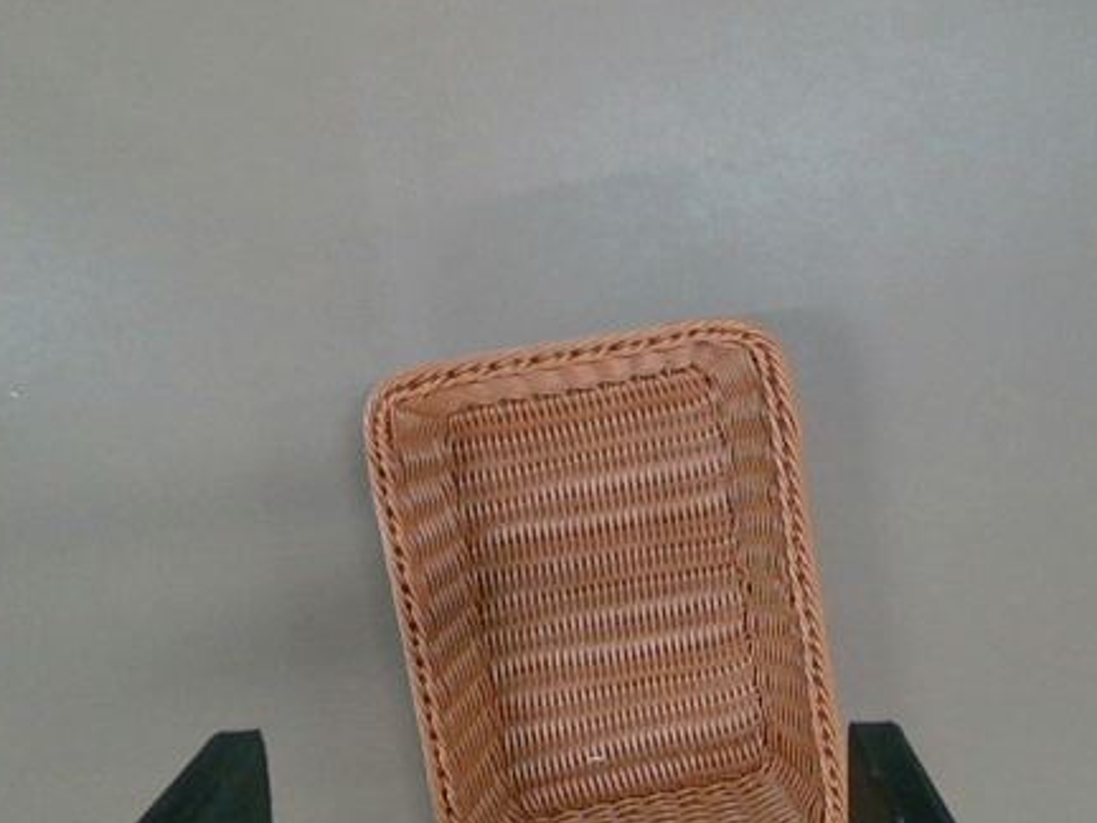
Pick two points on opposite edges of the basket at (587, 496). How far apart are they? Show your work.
Physical size ≈ 24.1 cm
Edges: (407, 653), (815, 586)
Apparent size = √((815 - 407)² + (653 - 586)²) = 413 px
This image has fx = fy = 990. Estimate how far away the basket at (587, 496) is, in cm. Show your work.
Distance from the camera = focal length × physical size / apparent size = 990 × 24.1 / 413 = 57.8 cm
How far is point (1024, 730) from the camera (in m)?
0.64
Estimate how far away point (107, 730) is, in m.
0.64
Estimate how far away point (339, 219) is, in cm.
60.5
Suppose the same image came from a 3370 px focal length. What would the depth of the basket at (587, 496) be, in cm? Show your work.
Distance from the camera = focal length × physical size / apparent size = 3370 × 24.1 / 413 = 196.7 cm
